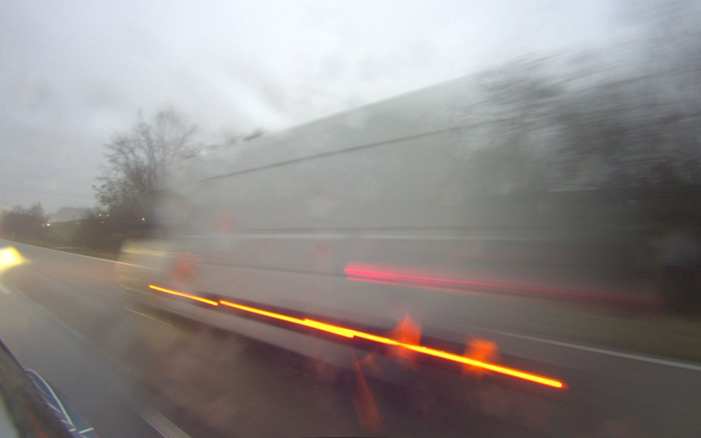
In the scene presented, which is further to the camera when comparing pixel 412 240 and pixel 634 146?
pixel 412 240

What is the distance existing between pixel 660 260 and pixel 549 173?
0.61 m

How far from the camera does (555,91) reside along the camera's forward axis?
1970 millimetres

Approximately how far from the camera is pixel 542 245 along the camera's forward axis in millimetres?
1912

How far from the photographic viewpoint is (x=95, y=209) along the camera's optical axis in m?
36.7

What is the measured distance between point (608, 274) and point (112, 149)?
4129cm

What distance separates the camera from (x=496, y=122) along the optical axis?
217cm

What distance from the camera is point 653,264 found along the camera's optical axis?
64.1 inches

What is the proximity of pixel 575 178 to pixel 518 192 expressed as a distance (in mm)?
271

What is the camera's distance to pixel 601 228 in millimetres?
1776

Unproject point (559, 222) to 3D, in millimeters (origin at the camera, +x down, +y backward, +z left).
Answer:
(24, -1898, -1116)

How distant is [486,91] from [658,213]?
1.09m

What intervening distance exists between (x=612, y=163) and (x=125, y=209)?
35832 millimetres

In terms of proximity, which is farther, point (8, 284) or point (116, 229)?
point (116, 229)

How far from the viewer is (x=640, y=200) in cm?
167

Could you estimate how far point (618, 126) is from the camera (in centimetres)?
176

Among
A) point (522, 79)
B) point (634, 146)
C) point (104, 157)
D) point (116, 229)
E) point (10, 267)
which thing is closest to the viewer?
point (634, 146)

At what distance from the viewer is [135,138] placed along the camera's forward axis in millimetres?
33930

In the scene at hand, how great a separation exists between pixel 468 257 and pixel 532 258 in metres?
0.35

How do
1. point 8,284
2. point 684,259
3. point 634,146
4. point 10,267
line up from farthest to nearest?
1. point 10,267
2. point 8,284
3. point 634,146
4. point 684,259

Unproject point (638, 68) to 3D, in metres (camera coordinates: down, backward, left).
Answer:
(-0.70, -1.76, -1.42)

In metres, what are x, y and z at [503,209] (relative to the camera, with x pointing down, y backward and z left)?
(-0.05, -2.05, -0.89)

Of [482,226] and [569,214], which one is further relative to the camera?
[482,226]
